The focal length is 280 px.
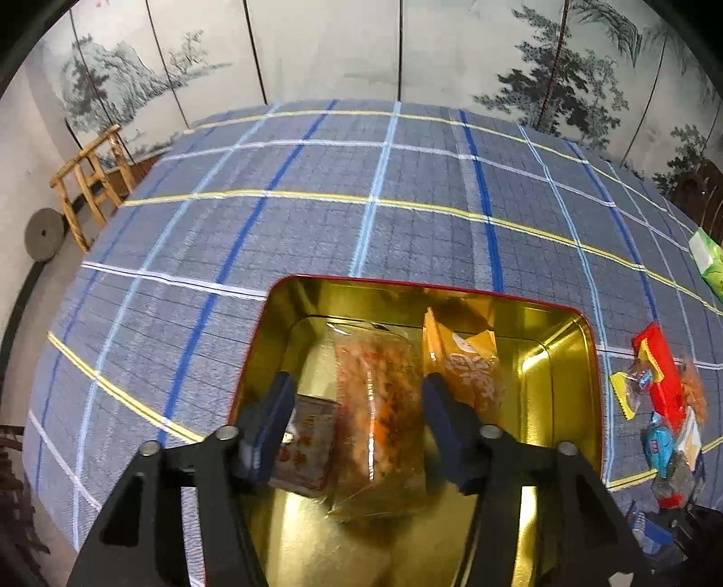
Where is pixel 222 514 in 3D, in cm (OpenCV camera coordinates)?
(-3.1, 4.7, 4.4)

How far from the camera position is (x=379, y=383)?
12.1 centimetres

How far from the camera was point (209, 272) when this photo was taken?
0.201 meters

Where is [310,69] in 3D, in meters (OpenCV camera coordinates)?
(-0.165, -0.800, 0.672)

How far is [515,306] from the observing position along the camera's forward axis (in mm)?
128

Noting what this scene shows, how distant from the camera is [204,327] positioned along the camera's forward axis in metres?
0.177

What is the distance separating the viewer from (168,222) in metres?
0.239

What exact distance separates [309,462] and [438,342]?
0.082 m

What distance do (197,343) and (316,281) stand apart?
0.354ft

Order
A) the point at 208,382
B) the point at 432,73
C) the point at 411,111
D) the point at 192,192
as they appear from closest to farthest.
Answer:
the point at 208,382 < the point at 192,192 < the point at 411,111 < the point at 432,73

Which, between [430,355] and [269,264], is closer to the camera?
[430,355]

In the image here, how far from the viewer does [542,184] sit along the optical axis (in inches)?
9.87

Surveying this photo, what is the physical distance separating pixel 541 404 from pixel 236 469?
0.169 metres

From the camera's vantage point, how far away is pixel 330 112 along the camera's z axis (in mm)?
343

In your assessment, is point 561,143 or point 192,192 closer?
point 192,192

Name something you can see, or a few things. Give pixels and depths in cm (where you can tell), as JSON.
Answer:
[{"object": "orange packet", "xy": [466, 365], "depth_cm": 12.1}, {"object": "green packet", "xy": [705, 262]}, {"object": "clear peanut packet", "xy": [379, 415]}, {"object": "gold-lined toffee tin", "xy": [560, 357], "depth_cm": 13.6}, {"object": "small red-printed packet", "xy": [308, 446], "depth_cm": 11.7}]

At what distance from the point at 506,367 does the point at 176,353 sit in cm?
22.4

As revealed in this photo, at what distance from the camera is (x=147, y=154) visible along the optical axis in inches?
40.64
